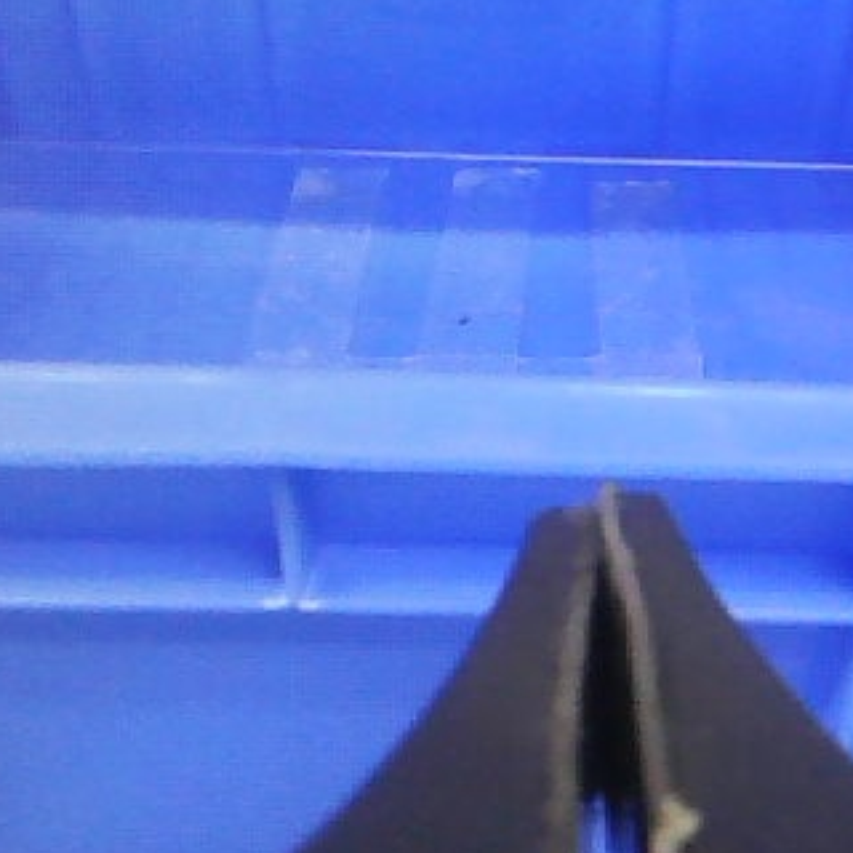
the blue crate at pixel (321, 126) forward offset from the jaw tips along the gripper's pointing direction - 0.34 m
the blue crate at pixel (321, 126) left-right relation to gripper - left
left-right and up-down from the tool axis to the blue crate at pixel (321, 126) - left 0.09 m, then down 0.05 m
